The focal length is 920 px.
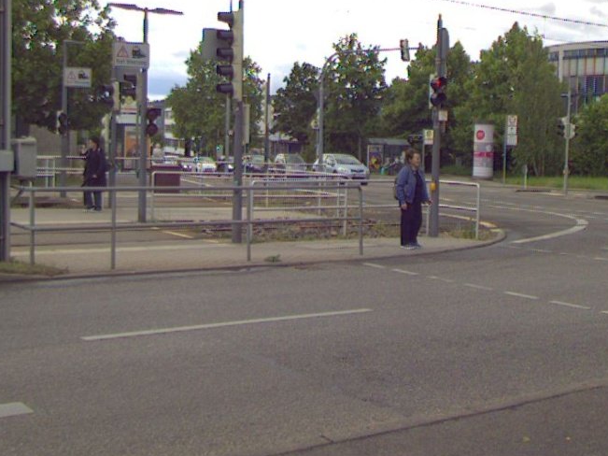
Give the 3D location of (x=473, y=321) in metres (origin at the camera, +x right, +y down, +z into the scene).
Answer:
(1.51, 0.80, 8.31)

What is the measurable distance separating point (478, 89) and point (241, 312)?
68926 mm

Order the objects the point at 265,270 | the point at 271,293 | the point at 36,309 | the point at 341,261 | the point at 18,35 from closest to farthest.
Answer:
the point at 36,309, the point at 271,293, the point at 265,270, the point at 341,261, the point at 18,35

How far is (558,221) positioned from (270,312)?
13.6m

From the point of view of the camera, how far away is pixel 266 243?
14020mm

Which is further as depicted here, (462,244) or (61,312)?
(462,244)

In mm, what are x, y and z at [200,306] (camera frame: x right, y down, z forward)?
(-970, 696, 8607)

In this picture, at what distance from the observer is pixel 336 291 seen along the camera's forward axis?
9.85 metres

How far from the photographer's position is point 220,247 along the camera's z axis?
524 inches

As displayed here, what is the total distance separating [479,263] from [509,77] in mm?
51975

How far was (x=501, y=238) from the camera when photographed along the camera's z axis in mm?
16161

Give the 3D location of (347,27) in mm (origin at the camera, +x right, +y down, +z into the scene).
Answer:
(3693, -16149, 76237)

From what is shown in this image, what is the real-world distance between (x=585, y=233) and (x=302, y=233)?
5.78 meters

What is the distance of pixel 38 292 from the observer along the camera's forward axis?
9227mm

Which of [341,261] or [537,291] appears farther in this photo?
[341,261]

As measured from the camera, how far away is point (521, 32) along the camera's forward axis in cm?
6231

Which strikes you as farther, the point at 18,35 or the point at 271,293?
the point at 18,35

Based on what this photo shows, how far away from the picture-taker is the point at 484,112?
64922 millimetres

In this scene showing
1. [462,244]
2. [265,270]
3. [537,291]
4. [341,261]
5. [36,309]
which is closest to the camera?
[36,309]

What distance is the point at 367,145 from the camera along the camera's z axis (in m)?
74.2

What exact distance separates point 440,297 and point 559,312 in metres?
1.30

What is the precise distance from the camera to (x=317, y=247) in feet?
43.7

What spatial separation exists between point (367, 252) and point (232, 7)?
14.8 feet
